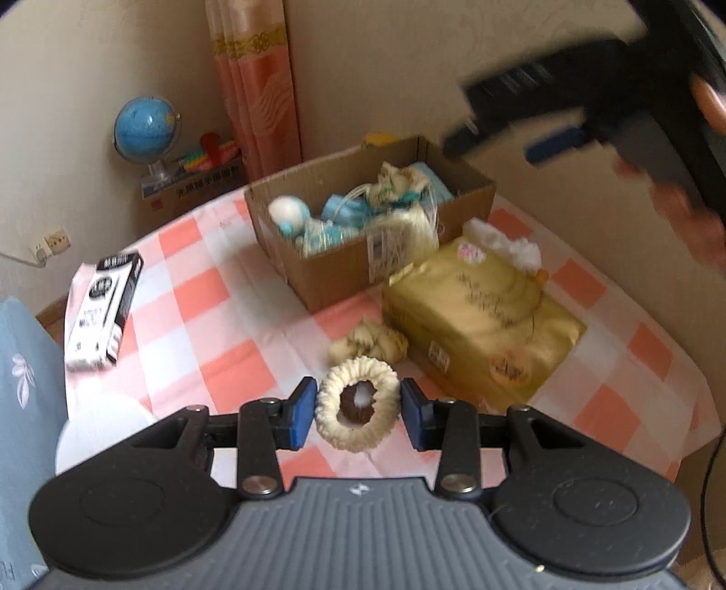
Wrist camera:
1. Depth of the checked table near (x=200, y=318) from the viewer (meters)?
0.304
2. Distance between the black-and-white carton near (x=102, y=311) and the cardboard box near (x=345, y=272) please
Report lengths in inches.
10.5
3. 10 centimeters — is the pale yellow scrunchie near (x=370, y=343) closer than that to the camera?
Nope.
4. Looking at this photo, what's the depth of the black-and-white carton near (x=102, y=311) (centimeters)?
28.7
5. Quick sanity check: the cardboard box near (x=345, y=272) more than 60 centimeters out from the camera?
Nope.
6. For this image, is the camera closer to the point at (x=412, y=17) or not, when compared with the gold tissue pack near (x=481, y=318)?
Nope.
